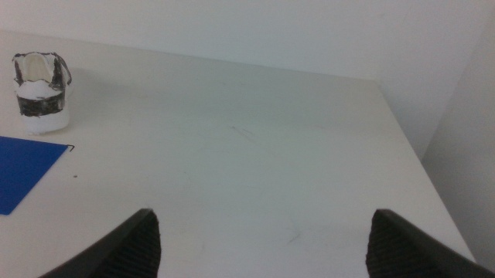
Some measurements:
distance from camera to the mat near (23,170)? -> 33.4 centimetres
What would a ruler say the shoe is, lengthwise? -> 8.4 centimetres
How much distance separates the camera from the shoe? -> 36.3 centimetres
